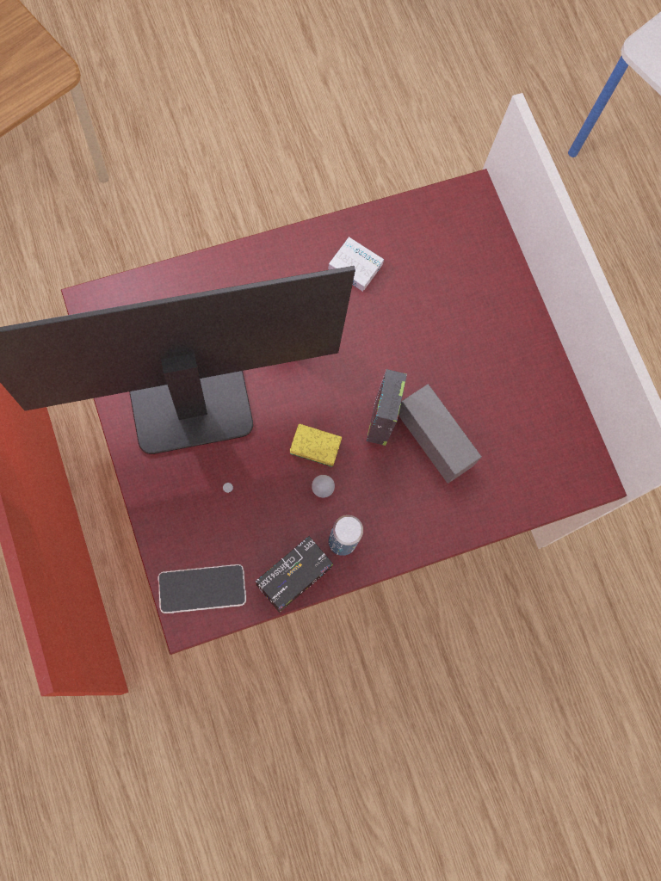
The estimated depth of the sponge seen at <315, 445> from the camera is 1.77 m.
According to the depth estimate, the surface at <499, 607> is 2.37 m from the camera.
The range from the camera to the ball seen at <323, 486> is 1.73 m.
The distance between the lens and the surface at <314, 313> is 1.49 m.
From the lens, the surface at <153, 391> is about 1.80 m away.
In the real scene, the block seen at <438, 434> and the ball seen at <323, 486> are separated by 0.23 m, point to point.
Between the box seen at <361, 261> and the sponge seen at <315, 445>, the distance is 0.39 m.
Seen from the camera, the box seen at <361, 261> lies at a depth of 1.88 m.
